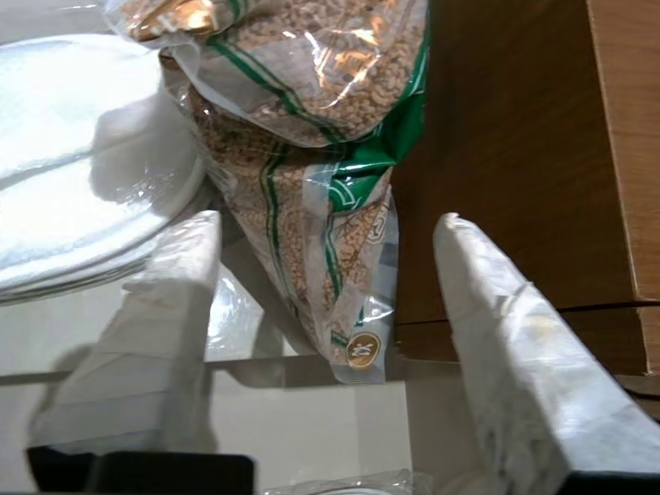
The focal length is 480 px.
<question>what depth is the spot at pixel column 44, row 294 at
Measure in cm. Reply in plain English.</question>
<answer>The z-distance from the camera to the spot at pixel column 44, row 294 is 21.0 centimeters.</answer>
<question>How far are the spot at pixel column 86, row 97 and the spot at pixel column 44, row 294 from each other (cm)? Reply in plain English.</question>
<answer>Between the spot at pixel column 86, row 97 and the spot at pixel column 44, row 294, the distance is 9.2 centimeters.</answer>
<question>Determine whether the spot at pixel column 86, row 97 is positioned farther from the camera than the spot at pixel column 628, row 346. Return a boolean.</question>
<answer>true</answer>
